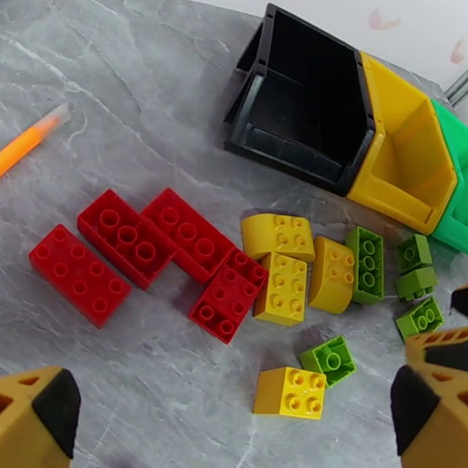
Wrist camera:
[INFO] left/right shift for the thin orange marker pen seen at (0,163): Left: 17.2 cm
[INFO] sideways alignment to the black bin seen at (309,100): Right: 8.6 cm
[INFO] the thin orange marker pen seen at (0,163) distance along gripper axis: 15.7 cm
[INFO] TCP advance needed to reach the black bin seen at (309,100): 37.3 cm
[INFO] the yellow bin seen at (406,153) axial distance ahead of gripper: 34.8 cm
